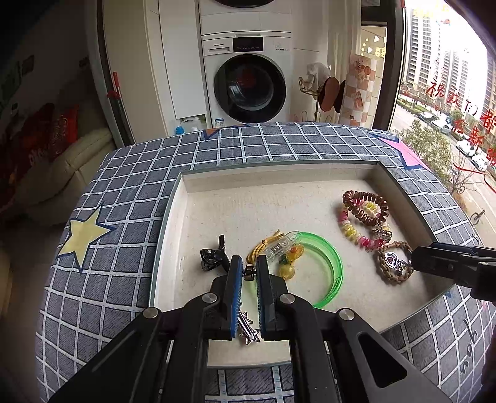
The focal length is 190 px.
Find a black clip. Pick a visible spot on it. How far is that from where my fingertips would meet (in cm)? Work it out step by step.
Where the fingertips would meet: at (249, 261), depth: about 13.1 cm
Black clip: at (213, 256), depth: about 16.6 cm
Forward = object depth - fingertip depth = 16.6 - 13.1 = 3.5 cm
Right of the fingertips: about -3.2 cm
Down from the fingertips: about 0.5 cm
Straight-line distance = sqrt(forward^2 + right^2 + down^2) = sqrt(3.5^2 + (-3.2)^2 + 0.5^2) = 4.8 cm
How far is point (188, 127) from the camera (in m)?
1.297
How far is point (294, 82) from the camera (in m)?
1.089
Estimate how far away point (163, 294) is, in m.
0.139
